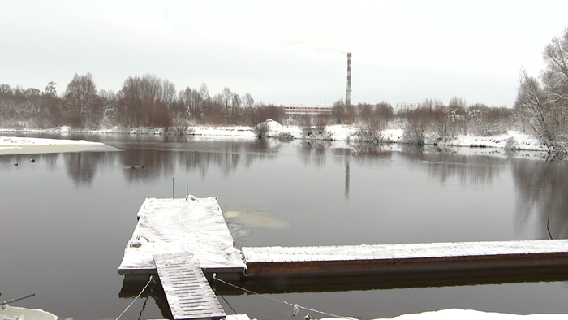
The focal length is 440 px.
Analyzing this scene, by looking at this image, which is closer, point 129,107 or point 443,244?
point 443,244

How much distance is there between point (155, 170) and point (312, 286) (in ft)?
59.1

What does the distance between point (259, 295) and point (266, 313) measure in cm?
79

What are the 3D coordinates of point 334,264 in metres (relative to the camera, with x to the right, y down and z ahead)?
(1.10, 2.26, 9.59)

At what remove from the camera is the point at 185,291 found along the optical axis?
7.75 metres

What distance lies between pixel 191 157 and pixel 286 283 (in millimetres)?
24344

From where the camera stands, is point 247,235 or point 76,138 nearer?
point 247,235

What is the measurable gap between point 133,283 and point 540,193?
18577mm

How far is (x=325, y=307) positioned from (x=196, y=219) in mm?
5565

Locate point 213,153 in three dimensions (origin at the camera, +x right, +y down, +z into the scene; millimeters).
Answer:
(-5922, -575, 36938)

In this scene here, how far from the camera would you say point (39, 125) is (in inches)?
3105

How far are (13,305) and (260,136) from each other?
60240 millimetres

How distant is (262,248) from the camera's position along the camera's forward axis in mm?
10227

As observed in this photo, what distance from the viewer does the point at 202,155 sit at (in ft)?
113

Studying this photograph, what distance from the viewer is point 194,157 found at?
1278 inches

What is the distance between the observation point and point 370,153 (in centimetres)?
3919

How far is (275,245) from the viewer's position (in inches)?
448

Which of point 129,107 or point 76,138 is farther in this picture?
point 129,107

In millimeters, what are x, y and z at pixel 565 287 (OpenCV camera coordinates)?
(6114, 2771, 9602)

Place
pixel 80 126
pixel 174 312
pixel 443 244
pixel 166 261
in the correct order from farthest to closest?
pixel 80 126
pixel 443 244
pixel 166 261
pixel 174 312

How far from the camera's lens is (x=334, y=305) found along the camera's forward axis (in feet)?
27.3

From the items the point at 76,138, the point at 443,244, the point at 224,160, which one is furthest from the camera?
the point at 76,138

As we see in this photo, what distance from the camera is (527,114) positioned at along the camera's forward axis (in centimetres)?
4334
